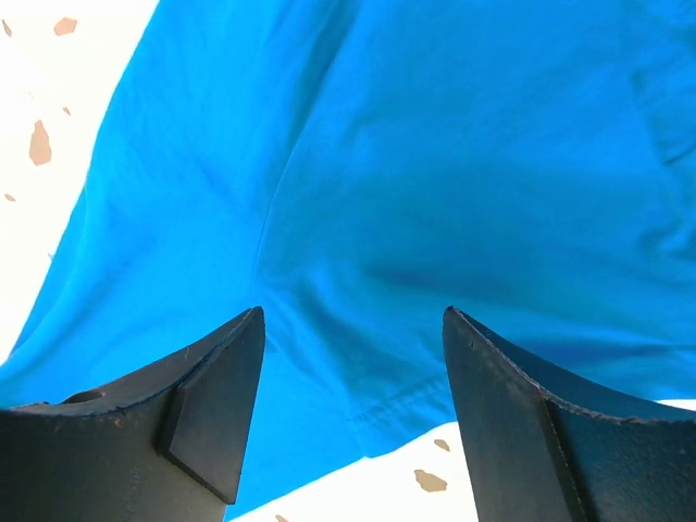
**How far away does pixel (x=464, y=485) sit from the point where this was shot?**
22.3 centimetres, roughly.

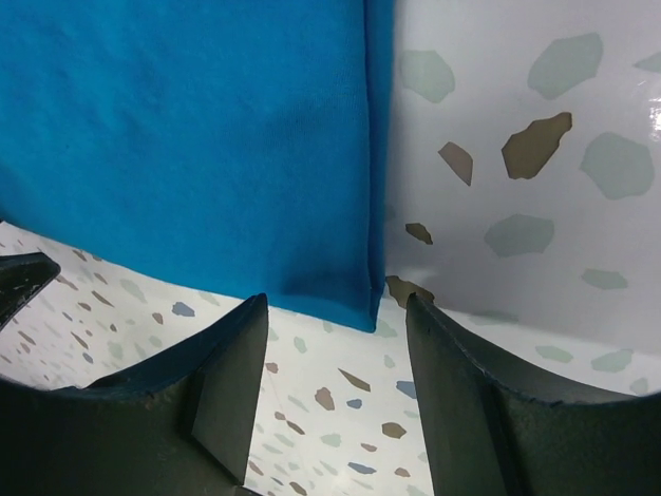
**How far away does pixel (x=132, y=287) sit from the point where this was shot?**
24.7 centimetres, roughly.

